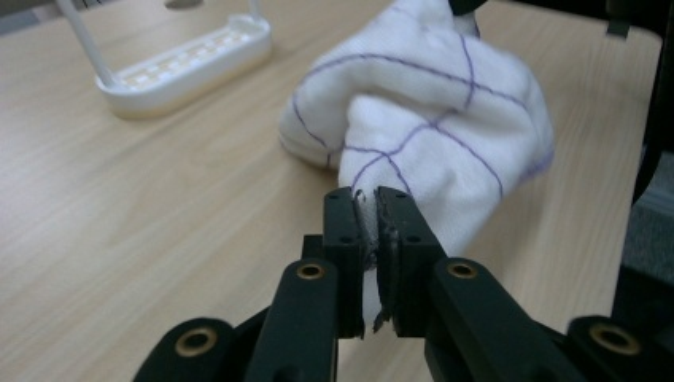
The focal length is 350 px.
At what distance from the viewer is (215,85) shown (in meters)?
0.304

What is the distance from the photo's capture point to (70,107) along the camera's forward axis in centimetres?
28.9

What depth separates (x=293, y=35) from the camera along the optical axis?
14.96 inches

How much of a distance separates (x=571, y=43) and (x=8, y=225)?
0.513m

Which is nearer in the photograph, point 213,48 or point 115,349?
point 115,349

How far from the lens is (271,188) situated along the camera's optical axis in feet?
0.748

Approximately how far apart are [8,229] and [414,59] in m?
0.249

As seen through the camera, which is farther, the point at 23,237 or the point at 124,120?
the point at 124,120

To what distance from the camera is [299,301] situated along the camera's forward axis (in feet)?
0.197

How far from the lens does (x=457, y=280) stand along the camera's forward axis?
0.061 meters

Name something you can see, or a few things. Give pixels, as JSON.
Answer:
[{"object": "cloth", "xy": [429, 120]}]

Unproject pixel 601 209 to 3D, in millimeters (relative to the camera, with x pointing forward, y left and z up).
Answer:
(218, -169, -11)

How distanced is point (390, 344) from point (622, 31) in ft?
1.468

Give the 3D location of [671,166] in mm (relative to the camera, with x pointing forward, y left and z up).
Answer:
(1140, -1112, 83)

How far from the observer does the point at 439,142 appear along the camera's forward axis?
0.130m

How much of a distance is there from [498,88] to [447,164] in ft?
0.214

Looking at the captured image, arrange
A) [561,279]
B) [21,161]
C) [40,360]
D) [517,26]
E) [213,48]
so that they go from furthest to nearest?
[517,26], [213,48], [21,161], [561,279], [40,360]

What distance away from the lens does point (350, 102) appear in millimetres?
148
